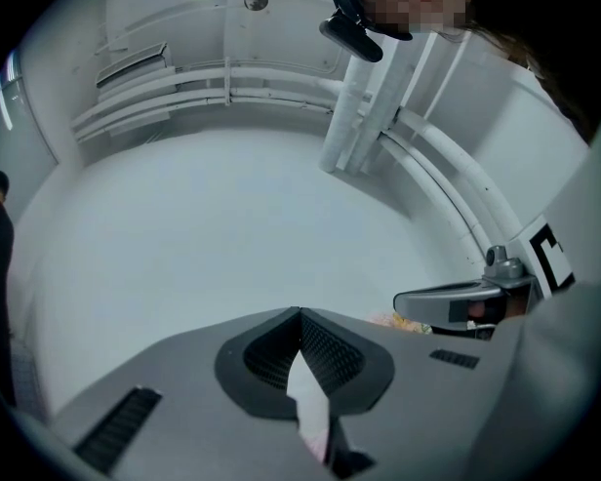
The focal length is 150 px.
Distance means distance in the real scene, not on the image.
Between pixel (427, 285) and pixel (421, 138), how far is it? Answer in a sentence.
The Euclidean distance from pixel (421, 138) to pixel (427, 285) measures 36.3 inches.
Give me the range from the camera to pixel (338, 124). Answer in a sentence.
Along the camera's viewing axis, pixel (338, 124) is 27.1 inches out.
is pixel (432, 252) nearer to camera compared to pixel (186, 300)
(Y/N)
N
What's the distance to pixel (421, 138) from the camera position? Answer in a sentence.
The z-distance from the camera to pixel (421, 138) is 26.9 inches.
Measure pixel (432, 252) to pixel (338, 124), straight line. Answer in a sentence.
The distance of pixel (432, 252) from pixel (338, 124) is about 38.5 inches.
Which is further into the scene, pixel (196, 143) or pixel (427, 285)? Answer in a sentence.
For pixel (196, 143) versus pixel (427, 285), the deeper object is pixel (196, 143).
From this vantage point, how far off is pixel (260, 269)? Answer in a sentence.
Seen from the camera, pixel (260, 269) lies at a depth of 20.8 inches.
